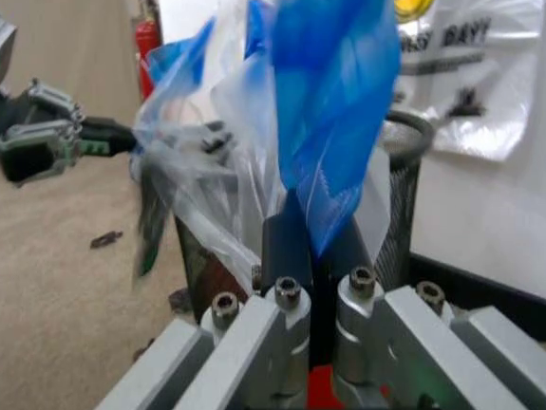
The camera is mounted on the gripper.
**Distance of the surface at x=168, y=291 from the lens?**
roughly 60.2 centimetres

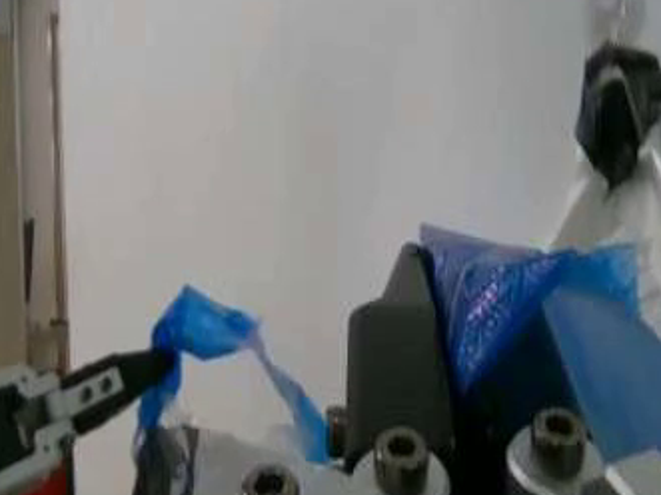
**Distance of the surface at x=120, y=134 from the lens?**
roughly 84.3 centimetres

